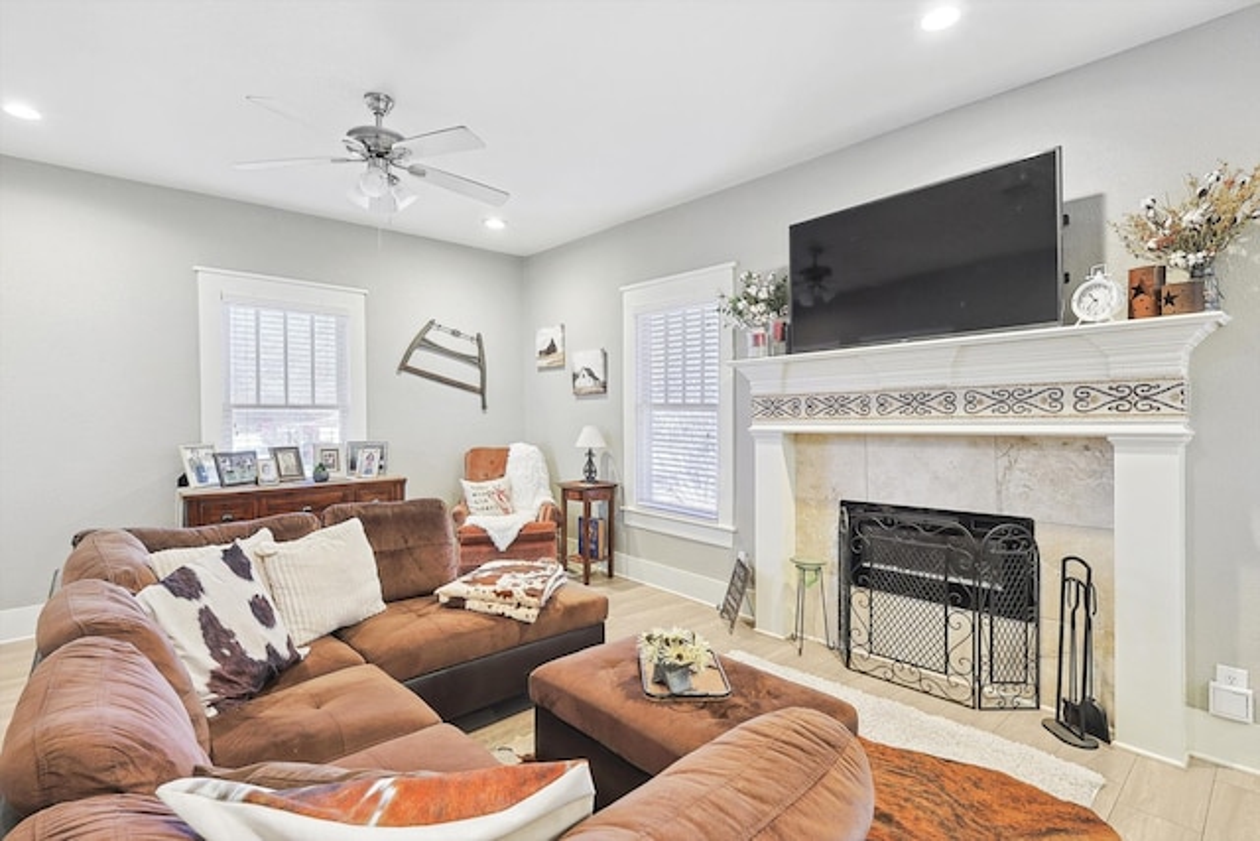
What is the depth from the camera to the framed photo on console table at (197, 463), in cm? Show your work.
Edges: (199, 443), (199, 487)
Actual size across the view ≈ 29.8 cm
Size in the image = 487 - 443 = 44 px
Focal length ≈ 600 px
Depth = focal length * actual size / size in the image = 600 * 29.8 / 44 = 406.4 cm
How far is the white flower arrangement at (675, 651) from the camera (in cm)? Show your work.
Edges: (638, 642), (712, 654)
Actual size across the view ≈ 25.4 cm
Size in the image = sqrt((712 - 638)^2 + (654 - 642)^2) = 75 px
Depth = focal length * actual size / size in the image = 600 * 25.4 / 75 = 203.2 cm
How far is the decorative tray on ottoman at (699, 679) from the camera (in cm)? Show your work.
Edges: (640, 679), (728, 678)
Actual size across the view ≈ 28.8 cm
Size in the image = sqrt((728 - 640)^2 + (679 - 678)^2) = 88 px
Depth = focal length * actual size / size in the image = 600 * 28.8 / 88 = 196.4 cm
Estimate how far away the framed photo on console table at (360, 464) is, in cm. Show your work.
Edges: (347, 458), (387, 458)
Actual size across the view ≈ 32.0 cm
Size in the image = 387 - 347 = 40 px
Depth = focal length * actual size / size in the image = 600 * 32.0 / 40 = 480.0 cm
